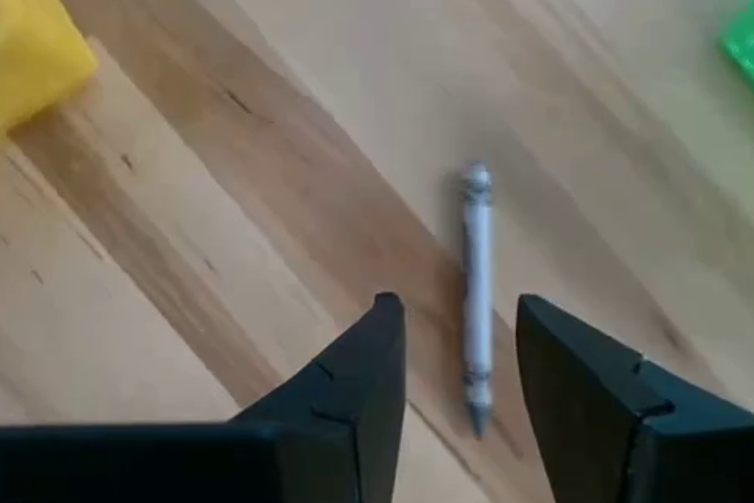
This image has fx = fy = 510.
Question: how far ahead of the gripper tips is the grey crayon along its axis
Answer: 0.054 metres.

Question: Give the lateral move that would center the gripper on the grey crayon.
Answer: Right: 0.007 metres.

